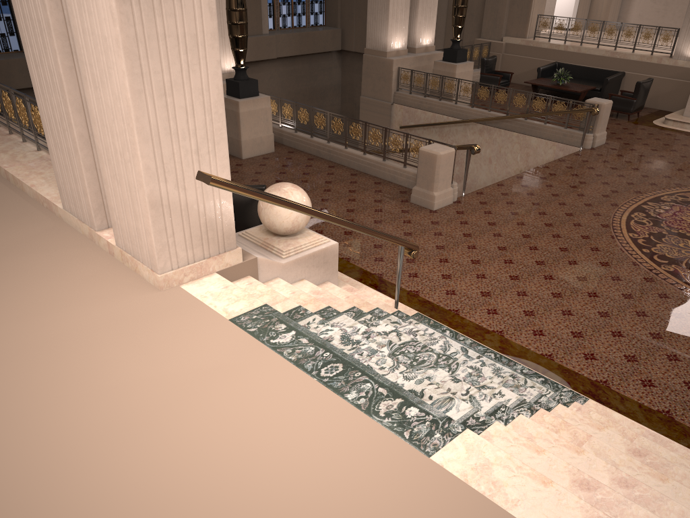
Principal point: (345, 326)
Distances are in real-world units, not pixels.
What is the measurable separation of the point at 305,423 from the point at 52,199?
3.87 m

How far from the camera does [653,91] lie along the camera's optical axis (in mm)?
14211

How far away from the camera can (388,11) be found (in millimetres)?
13429

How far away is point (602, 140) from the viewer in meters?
11.5

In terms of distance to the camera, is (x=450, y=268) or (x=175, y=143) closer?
(x=175, y=143)

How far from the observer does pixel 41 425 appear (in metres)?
3.20

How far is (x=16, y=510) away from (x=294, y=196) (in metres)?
3.44

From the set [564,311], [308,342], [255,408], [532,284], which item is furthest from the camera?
[532,284]

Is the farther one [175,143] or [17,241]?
[17,241]

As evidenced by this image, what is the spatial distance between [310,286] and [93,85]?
2310 millimetres

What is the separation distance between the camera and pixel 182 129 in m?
4.06

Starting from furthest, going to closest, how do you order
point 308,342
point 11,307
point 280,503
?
point 11,307 → point 308,342 → point 280,503

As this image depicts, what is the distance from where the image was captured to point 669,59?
1386 cm

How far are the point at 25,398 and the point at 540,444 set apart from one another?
301 cm

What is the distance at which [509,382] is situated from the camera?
445cm

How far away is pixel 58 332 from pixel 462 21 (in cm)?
1233

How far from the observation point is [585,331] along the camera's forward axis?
5.90 m

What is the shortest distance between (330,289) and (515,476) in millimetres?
3009

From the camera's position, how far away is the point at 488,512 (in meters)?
2.78

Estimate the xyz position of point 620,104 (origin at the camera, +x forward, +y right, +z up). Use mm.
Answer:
(13195, 6118, 4937)

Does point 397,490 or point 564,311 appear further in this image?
point 564,311

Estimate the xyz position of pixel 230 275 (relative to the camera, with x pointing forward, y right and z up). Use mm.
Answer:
(4845, -938, 421)

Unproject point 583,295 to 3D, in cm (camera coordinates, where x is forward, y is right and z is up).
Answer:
(651, 262, 34)
